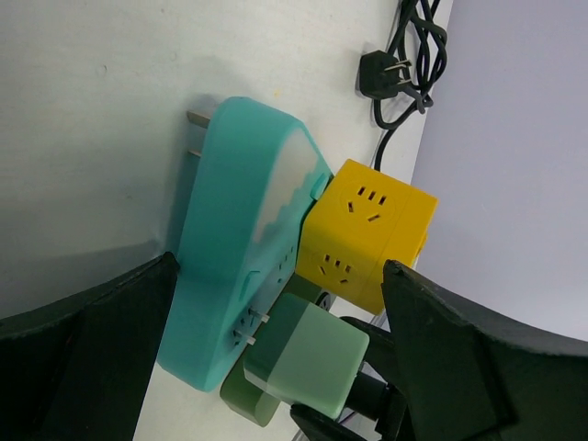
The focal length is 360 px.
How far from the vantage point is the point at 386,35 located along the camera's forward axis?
1.112 ft

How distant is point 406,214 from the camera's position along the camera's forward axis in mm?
189

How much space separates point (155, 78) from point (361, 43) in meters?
0.214

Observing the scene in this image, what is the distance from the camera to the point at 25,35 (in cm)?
9.5

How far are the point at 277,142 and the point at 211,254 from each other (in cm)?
5.0

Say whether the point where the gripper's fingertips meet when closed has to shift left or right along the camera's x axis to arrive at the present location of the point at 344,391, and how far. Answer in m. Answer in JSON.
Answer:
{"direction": "right", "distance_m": 0.027}

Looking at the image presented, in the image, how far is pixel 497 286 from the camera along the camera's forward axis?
0.724 metres

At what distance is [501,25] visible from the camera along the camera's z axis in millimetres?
609

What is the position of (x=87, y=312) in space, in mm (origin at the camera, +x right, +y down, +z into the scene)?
(-50, 22, 87)

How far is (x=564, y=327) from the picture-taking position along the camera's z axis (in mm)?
681

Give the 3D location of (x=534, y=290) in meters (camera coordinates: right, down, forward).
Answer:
(0.469, 0.132, 0.691)

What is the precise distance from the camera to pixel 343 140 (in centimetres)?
31.7

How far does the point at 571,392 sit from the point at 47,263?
0.454ft

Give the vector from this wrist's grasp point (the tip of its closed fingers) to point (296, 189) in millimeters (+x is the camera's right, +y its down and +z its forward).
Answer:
(7, -32, 7)

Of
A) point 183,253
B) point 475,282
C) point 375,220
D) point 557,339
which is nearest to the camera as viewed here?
point 557,339

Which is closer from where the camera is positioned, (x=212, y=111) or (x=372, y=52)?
(x=212, y=111)

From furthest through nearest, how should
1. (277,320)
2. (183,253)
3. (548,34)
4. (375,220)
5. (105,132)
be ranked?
(548,34) → (375,220) → (277,320) → (183,253) → (105,132)

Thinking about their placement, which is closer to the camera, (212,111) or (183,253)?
(183,253)

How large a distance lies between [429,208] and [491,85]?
0.582 metres

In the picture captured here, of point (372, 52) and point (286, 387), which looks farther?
point (372, 52)

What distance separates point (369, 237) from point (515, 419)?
12.3cm

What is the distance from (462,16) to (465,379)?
2.408ft

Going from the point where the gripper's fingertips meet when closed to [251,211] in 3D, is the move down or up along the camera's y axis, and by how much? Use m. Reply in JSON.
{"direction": "up", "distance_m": 0.022}

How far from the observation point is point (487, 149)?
66.8 centimetres

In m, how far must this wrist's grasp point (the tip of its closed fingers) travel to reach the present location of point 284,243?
0.026

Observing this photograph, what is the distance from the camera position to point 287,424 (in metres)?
0.407

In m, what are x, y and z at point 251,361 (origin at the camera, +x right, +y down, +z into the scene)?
(-0.018, 0.059, 0.153)
